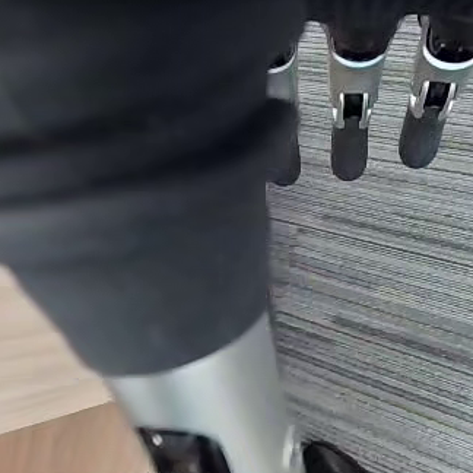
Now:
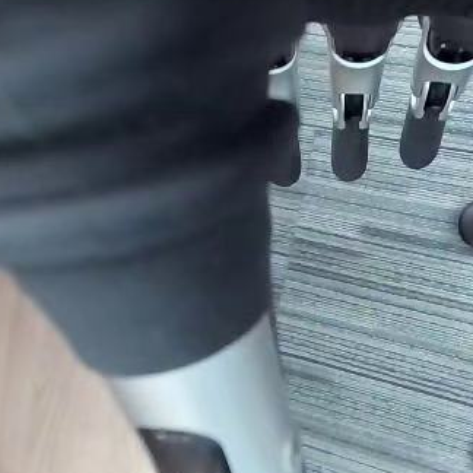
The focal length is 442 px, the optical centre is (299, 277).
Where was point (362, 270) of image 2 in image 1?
[333, 357]
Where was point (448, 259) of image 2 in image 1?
[409, 354]
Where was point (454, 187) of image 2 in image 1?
[417, 289]
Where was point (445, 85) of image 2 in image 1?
on the gripper
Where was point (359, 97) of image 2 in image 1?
on the gripper
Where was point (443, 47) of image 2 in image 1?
on the gripper
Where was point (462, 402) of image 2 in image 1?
out of view
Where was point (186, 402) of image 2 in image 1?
on the gripper
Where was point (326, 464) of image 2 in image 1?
out of view
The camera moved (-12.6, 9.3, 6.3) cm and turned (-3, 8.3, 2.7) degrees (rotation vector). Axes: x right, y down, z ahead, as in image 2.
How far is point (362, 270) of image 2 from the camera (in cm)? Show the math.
Same point in image 1: (333, 357)
Lens distortion: small
Corrected for the turn = (333, 357) rotated by (3, -8.3, -2.7) degrees = (272, 333)
Shift in x = 272 - 362 = -90 px
Pixels from centre = 272 - 299 = -27 px
Depth = (focal length · move right - pixels from centre · move ahead) / shift = (442 · (-12.6) - (-27) · 6.3) / (-90) = (-5569.2 - (-170.1)) / (-90) = -5399.1 / (-90) = 60.0 cm
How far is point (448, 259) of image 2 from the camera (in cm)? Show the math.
Same point in image 1: (409, 354)
Lens distortion: small
Corrected for the turn = (409, 354) rotated by (3, -8.3, -2.7) degrees = (345, 325)
Shift in x = 345 - 448 = -103 px
Pixels from centre = 345 - 299 = 46 px
Depth = (focal length · move right - pixels from centre · move ahead) / shift = (442 · (-12.6) - 46 · 6.3) / (-103) = (-5569.2 - 289.8) / (-103) = -5859 / (-103) = 56.9 cm
